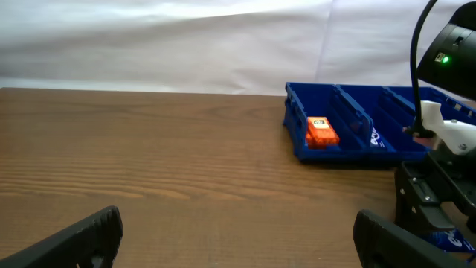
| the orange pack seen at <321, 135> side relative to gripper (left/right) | Right |
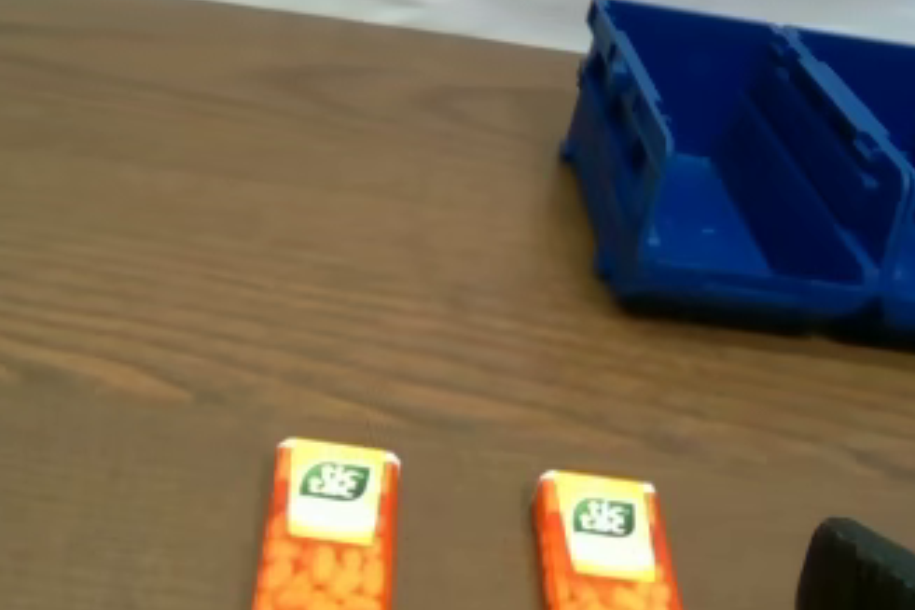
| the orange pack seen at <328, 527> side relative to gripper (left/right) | Left |
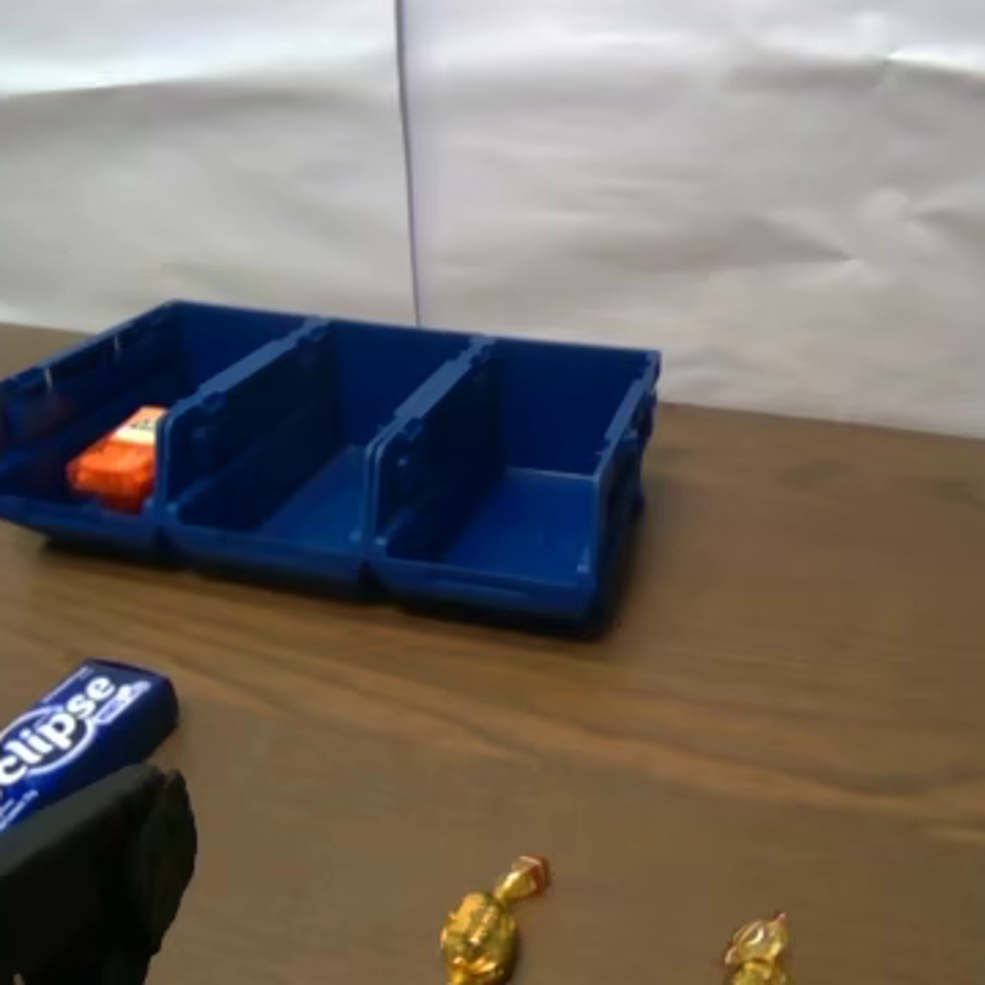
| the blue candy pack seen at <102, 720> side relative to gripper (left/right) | Left |
